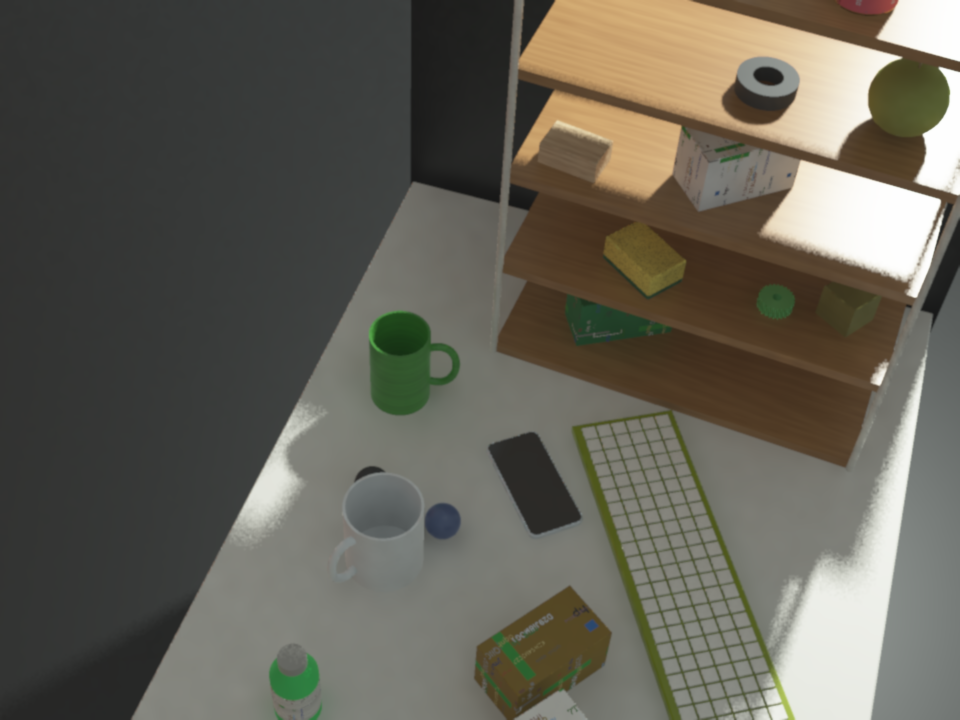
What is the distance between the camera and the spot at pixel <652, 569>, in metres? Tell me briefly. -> Roughly 1.6 m.
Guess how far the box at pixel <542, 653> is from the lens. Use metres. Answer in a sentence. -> It's 1.5 m away.
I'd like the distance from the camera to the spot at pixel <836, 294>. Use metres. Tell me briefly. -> 1.6 m or so.
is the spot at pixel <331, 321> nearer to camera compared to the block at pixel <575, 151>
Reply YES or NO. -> NO
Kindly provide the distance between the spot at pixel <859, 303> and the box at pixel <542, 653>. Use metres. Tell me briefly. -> Best guess: 0.5 m.
